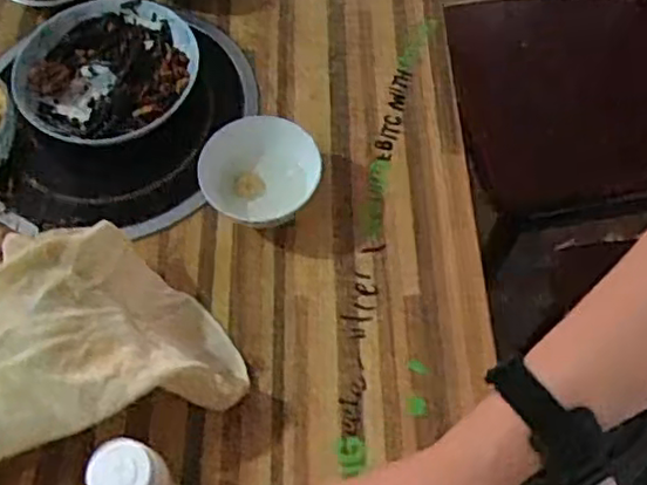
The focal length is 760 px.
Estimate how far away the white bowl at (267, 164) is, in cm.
74.3
